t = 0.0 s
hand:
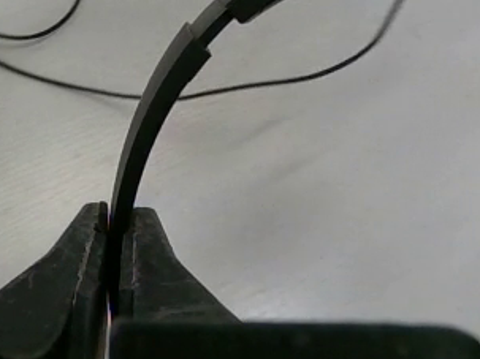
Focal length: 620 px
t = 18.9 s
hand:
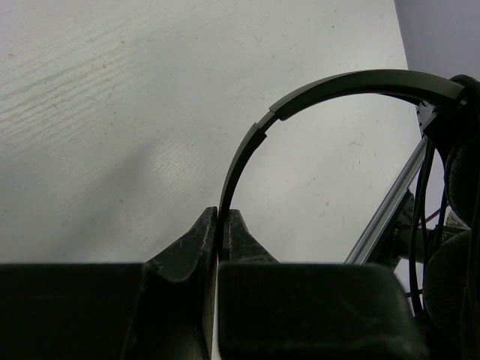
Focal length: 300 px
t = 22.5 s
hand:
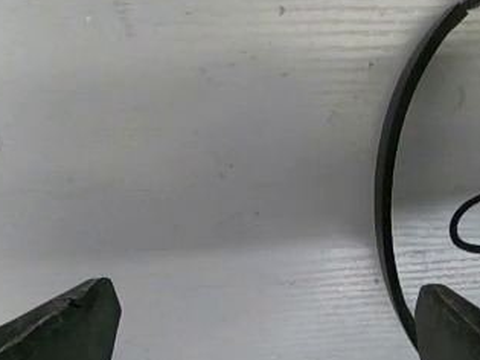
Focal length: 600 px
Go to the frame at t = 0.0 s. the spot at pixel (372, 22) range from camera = 391 mm
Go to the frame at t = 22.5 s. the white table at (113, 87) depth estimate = 219 mm
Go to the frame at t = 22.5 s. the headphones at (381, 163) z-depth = 213 mm
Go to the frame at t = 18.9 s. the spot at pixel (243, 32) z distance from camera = 293 mm
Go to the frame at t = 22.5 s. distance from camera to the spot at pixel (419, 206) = 218 mm
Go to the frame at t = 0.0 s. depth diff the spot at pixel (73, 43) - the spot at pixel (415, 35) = -72 mm
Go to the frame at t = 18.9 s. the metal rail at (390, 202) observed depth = 531 mm
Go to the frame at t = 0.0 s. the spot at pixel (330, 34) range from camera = 380 mm
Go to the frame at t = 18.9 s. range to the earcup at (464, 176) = 118 mm
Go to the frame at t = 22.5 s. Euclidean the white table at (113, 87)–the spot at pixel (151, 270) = 69 mm
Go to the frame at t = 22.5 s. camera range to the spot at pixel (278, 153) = 219 mm
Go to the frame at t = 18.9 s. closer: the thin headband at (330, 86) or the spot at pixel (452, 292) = The thin headband at (330, 86)
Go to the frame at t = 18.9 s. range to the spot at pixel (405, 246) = 512 mm
